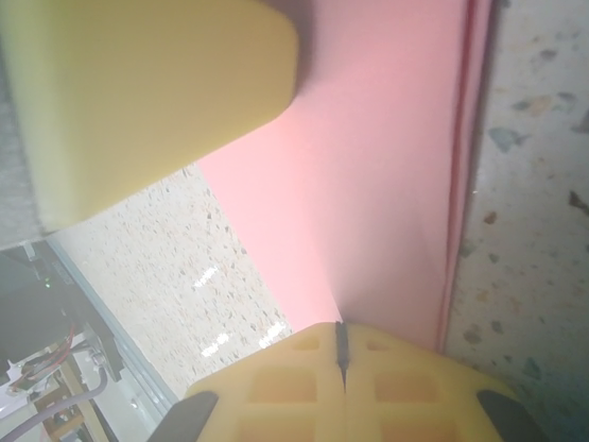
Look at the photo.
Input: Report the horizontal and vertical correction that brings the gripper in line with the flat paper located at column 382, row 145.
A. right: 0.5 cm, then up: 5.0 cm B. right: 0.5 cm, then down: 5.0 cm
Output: A. right: 0.5 cm, then up: 5.0 cm
